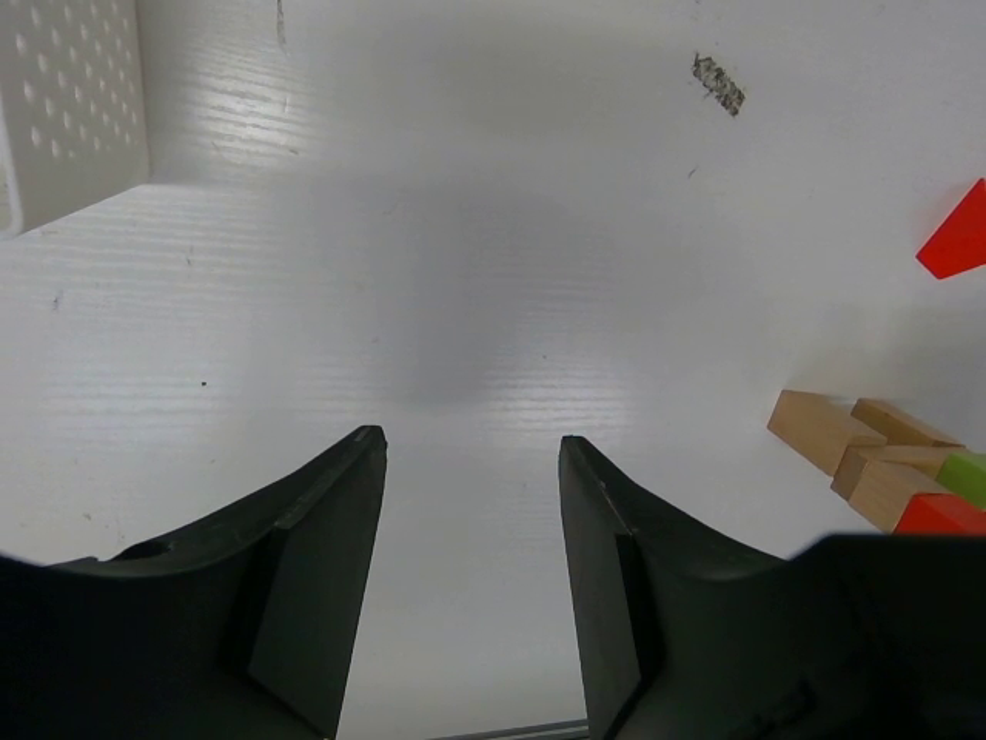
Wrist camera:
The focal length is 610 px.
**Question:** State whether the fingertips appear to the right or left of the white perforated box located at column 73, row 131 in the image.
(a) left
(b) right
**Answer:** (b) right

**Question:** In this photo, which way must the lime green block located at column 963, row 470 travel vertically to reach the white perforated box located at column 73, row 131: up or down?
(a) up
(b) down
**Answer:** (a) up

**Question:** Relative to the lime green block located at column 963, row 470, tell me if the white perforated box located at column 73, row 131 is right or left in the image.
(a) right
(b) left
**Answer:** (b) left

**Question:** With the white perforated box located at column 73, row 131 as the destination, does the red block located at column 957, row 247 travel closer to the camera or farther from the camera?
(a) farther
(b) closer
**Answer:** (b) closer

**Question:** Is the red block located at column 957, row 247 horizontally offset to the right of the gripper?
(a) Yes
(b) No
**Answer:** (a) Yes

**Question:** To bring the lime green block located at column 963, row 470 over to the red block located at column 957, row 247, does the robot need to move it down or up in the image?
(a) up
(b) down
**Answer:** (a) up

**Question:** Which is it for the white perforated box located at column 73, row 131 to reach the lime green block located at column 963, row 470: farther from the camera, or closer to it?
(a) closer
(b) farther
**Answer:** (b) farther

